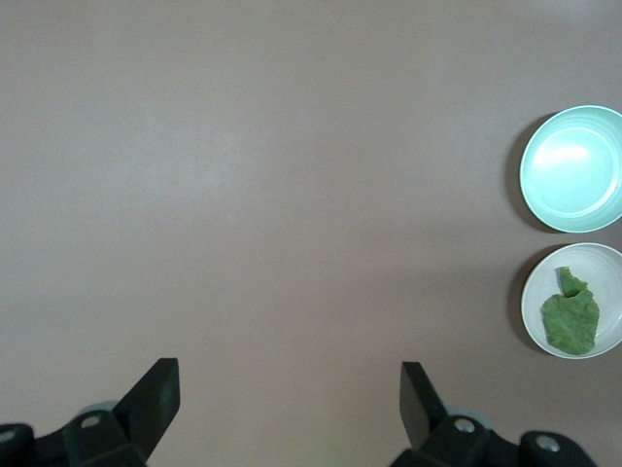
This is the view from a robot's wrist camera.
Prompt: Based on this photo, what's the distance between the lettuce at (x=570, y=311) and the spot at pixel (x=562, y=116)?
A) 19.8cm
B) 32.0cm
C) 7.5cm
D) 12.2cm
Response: B

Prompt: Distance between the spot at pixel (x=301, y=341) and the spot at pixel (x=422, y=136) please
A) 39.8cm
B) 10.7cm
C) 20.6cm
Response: A

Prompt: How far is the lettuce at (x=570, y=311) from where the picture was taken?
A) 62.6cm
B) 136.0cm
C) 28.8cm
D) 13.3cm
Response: A

